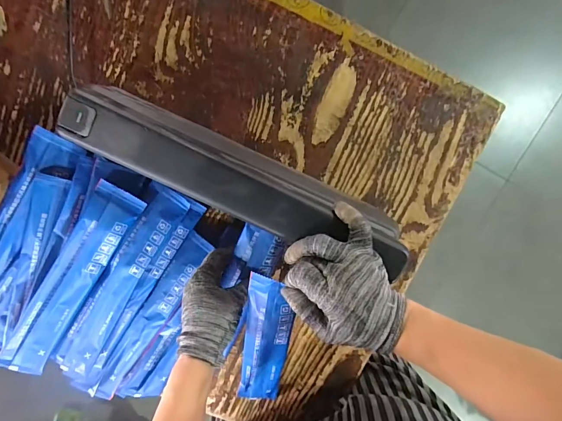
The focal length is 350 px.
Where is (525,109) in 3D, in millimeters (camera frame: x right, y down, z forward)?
(835, -348, 1255)

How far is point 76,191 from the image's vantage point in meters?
0.39

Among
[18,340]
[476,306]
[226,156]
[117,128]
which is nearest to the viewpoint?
[117,128]

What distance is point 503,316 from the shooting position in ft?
4.54

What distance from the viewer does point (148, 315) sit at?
465mm

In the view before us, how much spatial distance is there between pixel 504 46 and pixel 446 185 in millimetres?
1026

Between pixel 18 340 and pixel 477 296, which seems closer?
pixel 18 340

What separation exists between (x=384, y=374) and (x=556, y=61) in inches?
47.84

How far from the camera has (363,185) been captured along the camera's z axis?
50.0cm

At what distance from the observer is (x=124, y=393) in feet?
1.61

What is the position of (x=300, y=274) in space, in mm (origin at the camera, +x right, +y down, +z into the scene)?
(17, 60, 325)

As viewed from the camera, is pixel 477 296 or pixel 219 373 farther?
pixel 477 296

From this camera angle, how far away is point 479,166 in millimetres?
1326

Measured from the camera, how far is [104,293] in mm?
423

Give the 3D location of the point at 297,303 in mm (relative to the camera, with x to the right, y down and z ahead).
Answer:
(15, 91, 340)

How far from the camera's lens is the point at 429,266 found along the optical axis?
4.746 ft

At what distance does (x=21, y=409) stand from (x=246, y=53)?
1.87m

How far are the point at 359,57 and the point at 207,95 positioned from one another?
0.686 ft

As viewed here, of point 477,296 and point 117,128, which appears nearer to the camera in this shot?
point 117,128

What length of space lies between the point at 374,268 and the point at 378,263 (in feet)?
0.05

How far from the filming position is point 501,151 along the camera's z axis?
130.4 cm

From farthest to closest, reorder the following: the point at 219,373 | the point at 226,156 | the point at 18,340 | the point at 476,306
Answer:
1. the point at 476,306
2. the point at 219,373
3. the point at 18,340
4. the point at 226,156

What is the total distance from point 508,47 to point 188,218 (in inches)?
51.44
